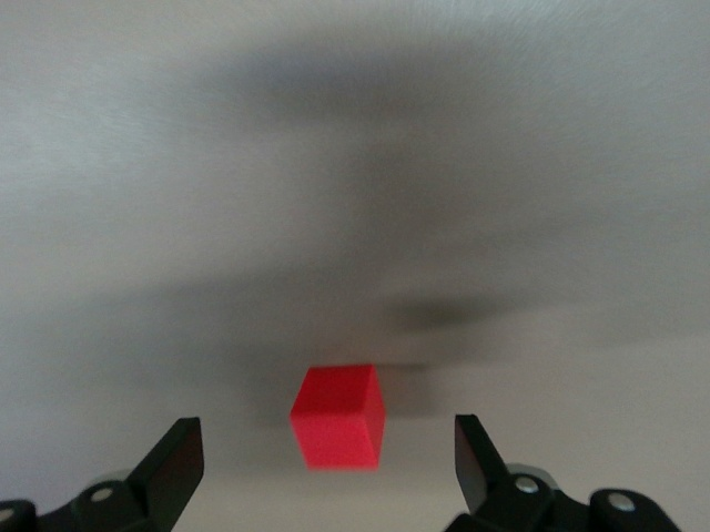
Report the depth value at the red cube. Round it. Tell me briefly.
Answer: The camera is 20cm from the red cube.
